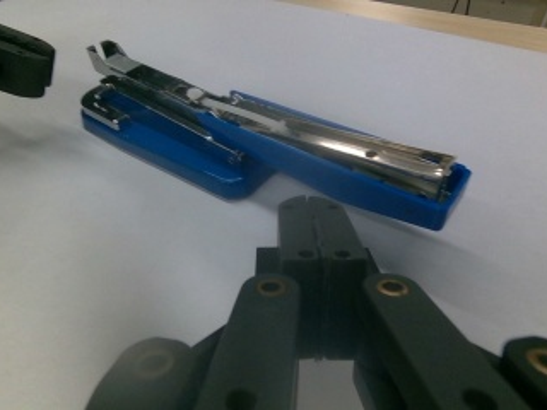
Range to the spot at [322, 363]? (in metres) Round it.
0.11 metres

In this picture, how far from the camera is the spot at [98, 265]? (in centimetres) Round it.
15 centimetres

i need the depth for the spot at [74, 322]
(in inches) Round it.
5 inches

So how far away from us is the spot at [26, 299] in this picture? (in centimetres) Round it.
15 centimetres

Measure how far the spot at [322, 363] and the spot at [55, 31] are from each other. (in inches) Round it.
15 inches

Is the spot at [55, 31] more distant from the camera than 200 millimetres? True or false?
true

